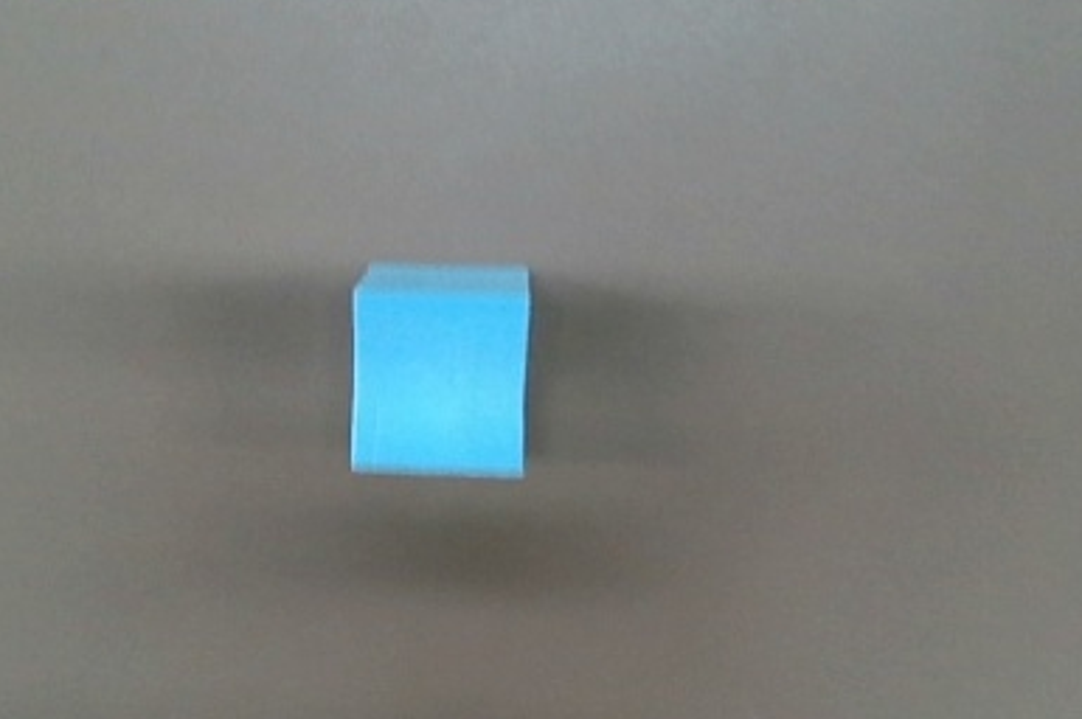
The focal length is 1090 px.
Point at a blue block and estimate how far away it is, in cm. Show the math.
Pixel: (439, 372)
Endpoints: (353, 368), (527, 374)
Size in the image = √((527 - 353)² + (374 - 368)²) = 174 px
True size ≈ 5.6 cm
Depth = focal length × true size / size in the image = 1090 × 5.6 / 174 = 35.1 cm
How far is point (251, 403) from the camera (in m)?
0.421
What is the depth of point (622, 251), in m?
0.400
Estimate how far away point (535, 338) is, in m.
0.410
